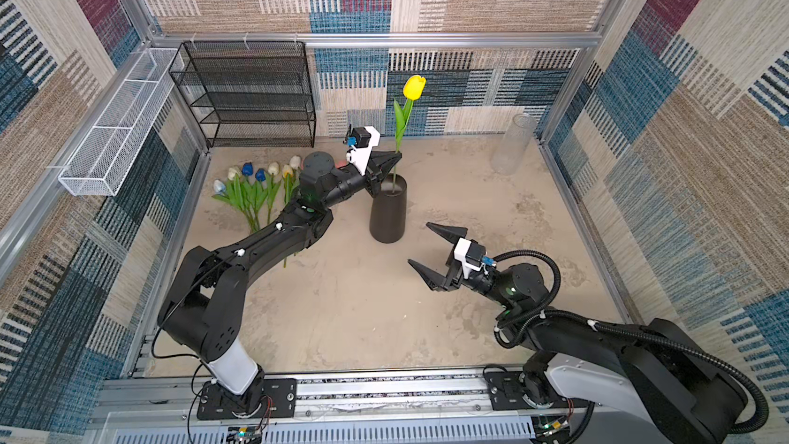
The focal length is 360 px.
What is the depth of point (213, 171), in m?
1.165
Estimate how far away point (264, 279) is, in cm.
91.9
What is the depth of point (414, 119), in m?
1.241
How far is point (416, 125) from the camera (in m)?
1.257
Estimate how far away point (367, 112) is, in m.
1.205
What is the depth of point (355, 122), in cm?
123.9
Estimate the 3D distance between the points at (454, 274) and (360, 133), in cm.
31.6
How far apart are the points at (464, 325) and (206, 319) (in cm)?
61.6
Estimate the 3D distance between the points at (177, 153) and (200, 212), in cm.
20.9
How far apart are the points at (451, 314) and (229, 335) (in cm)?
55.8
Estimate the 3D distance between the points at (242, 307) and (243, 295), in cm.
2.4
